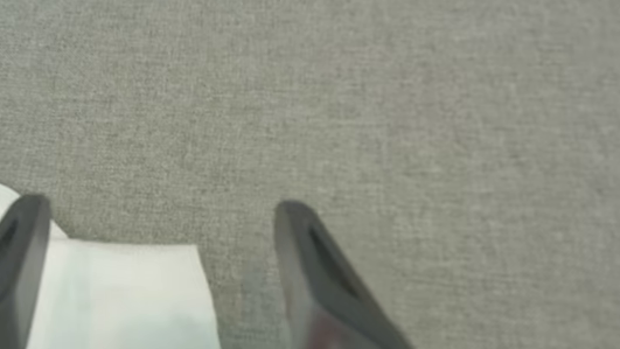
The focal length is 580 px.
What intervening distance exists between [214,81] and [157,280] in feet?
0.24

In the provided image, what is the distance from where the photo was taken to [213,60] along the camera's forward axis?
194mm

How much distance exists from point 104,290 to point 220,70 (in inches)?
3.39

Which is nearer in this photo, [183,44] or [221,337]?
[221,337]

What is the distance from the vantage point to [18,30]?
0.636 ft

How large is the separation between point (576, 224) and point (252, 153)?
93 mm

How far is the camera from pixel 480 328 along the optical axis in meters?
0.17

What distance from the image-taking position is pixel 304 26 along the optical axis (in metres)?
0.21

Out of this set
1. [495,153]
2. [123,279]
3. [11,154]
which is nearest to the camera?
[123,279]

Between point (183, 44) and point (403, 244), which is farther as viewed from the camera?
point (183, 44)

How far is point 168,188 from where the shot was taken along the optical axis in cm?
17.0

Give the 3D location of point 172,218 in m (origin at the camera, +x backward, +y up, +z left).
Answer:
(-0.166, -0.013, 0.040)

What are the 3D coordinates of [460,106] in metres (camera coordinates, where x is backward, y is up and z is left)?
(-0.195, 0.021, -0.045)

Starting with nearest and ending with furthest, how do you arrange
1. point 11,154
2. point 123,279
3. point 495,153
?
point 123,279 < point 11,154 < point 495,153

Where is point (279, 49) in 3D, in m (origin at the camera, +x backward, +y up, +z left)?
(-0.200, 0.043, 0.011)

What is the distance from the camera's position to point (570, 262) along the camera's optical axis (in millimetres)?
176

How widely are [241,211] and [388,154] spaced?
48mm

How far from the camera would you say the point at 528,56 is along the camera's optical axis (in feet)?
0.68

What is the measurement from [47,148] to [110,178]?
25mm

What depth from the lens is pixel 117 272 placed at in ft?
0.47

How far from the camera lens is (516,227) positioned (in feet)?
0.59

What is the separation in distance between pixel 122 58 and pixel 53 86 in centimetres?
2.6
